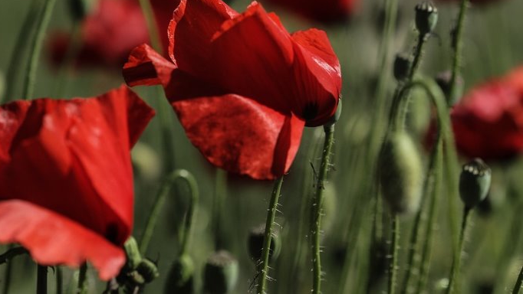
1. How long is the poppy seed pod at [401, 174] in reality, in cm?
2.3 cm
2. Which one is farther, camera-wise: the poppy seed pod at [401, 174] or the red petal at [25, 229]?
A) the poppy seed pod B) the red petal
A
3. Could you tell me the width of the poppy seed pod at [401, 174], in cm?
1.2 cm
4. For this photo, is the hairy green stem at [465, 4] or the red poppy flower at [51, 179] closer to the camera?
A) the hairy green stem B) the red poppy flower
B
